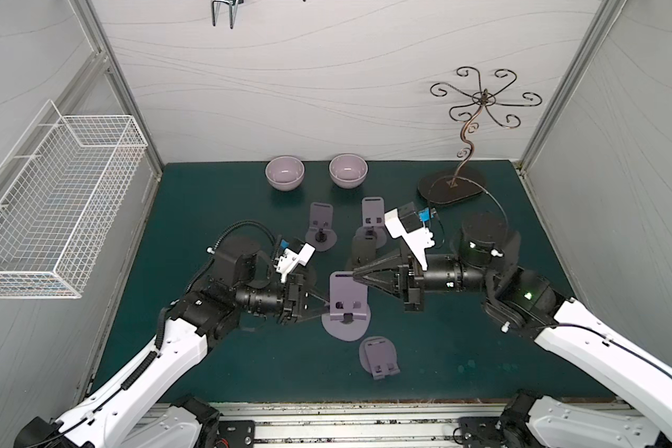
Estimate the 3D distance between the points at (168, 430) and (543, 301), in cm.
56.9
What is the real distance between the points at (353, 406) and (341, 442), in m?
0.074
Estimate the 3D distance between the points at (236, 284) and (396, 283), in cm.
24.7
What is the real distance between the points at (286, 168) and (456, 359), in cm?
68.4
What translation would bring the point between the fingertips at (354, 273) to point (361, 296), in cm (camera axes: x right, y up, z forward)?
1.2, -3.9, 1.2
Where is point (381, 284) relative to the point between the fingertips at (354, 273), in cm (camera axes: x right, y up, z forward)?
4.1, -1.5, -0.9
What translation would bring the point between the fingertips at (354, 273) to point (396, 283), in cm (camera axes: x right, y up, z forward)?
6.3, -1.1, -1.7
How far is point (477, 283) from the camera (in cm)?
54.7
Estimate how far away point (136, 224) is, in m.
1.153
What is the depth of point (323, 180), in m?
1.156
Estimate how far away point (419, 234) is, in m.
0.539
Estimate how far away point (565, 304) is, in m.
0.495
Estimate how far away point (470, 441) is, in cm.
74.3
